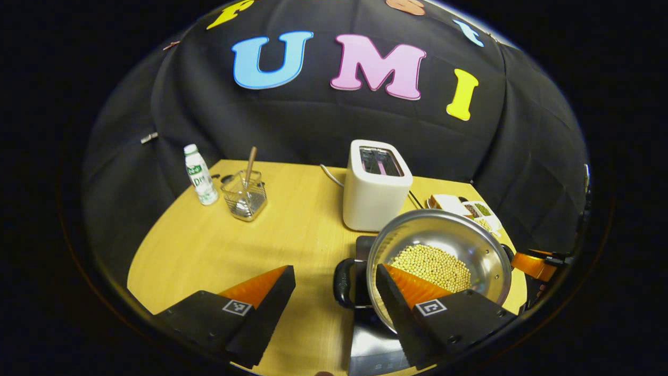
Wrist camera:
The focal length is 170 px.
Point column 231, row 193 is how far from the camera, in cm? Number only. 34.2
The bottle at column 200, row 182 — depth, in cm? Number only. 36.5
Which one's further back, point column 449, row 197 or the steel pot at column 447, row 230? point column 449, row 197
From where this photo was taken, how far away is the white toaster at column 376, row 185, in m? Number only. 0.315
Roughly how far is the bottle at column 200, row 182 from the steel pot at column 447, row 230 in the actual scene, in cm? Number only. 61.4
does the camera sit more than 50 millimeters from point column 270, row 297 yes
